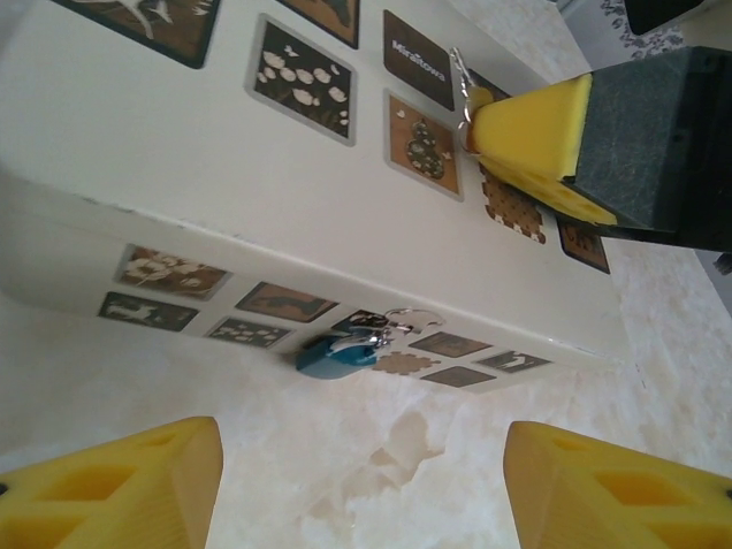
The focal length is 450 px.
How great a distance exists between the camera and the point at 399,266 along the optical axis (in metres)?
0.140

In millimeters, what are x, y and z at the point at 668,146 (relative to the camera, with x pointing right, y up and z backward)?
(101, 43, -152)

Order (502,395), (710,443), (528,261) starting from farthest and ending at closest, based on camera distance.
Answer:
(710,443) > (502,395) > (528,261)

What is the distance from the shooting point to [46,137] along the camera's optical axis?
0.093 m

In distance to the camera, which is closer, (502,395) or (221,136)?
(221,136)

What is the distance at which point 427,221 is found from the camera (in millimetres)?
156

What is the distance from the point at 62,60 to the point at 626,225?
0.577ft

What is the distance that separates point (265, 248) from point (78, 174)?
4.3 cm

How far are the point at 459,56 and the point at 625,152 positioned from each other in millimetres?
101

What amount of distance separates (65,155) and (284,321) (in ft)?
0.290

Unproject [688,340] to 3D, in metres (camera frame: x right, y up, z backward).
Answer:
(0.340, -0.069, -0.476)

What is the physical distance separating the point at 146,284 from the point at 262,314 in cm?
3.9

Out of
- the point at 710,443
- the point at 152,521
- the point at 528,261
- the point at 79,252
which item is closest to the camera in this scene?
the point at 152,521

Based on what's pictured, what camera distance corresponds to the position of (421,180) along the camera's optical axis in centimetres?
16.2

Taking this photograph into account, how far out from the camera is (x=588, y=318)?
0.196m

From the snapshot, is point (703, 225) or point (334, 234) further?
point (703, 225)

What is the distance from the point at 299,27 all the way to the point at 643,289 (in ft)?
1.448

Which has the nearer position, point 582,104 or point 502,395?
point 582,104

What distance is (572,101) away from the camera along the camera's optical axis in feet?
0.482

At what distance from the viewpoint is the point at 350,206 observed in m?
0.137

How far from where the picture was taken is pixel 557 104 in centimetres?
14.9

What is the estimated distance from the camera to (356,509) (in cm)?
19.0

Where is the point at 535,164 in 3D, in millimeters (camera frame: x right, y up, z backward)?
(58, 37, -154)
